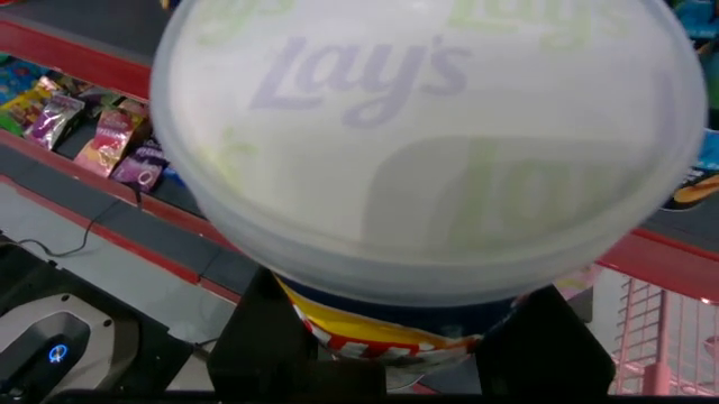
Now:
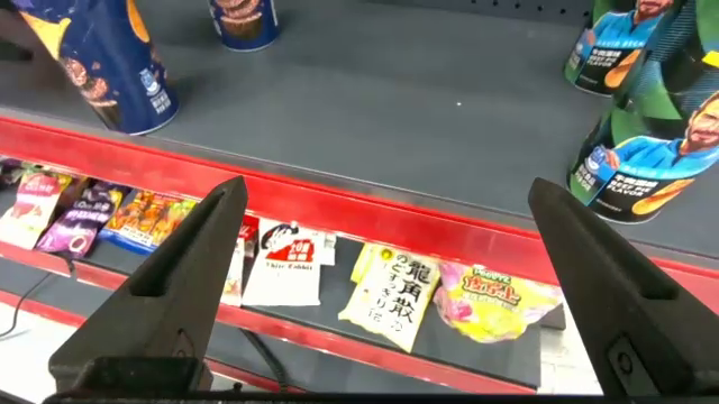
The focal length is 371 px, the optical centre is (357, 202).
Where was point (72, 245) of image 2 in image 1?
[140, 178]
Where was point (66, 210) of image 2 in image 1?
[137, 146]
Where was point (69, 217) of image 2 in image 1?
[138, 152]
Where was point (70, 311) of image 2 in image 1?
[130, 238]
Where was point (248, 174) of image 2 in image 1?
hidden
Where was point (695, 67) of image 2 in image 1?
out of view
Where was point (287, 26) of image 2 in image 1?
out of view
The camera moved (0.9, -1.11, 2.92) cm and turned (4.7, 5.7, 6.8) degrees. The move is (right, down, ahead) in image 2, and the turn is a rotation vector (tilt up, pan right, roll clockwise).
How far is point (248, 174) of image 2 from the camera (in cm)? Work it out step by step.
Match in image 1: hidden, so can't triangulate
Depth by eye ≈ 29.3 cm
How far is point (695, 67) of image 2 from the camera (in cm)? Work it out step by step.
Match in image 1: out of view, so can't triangulate
Depth by eye ≈ 17.8 cm
